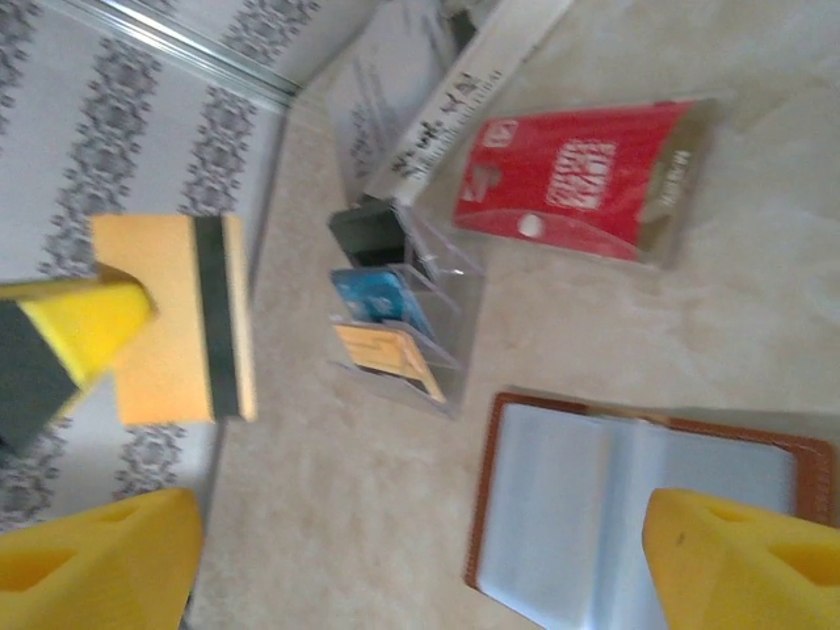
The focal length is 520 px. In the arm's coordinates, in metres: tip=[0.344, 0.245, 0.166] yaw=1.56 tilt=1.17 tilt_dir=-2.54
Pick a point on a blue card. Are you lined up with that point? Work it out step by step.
Blue card: pixel (377, 295)
Going straight down, the gripper lands at: (774, 523)
Error right in the picture ≈ -0.178 m
Error up in the picture ≈ 0.141 m
Picture right, in the arm's axes = (cos(yaw), sin(yaw)) = (cos(1.56), sin(1.56)) = (0.011, 1.000)
Picture up, in the arm's axes = (-sin(yaw), cos(yaw)) = (-1.000, 0.011)
Move = error right · picture right + error up · picture up = -0.178 · (0.011, 1.000) + 0.141 · (-1.000, 0.011) = (-0.143, -0.176) m
Target = tip + move = (0.344, 0.245) + (-0.143, -0.176) = (0.201, 0.069) m
Distance to move = √((-0.143)² + (-0.176)²) = 0.227 m
Lined up (within 0.02 m)? 0.227 ≥ 0.02, so no
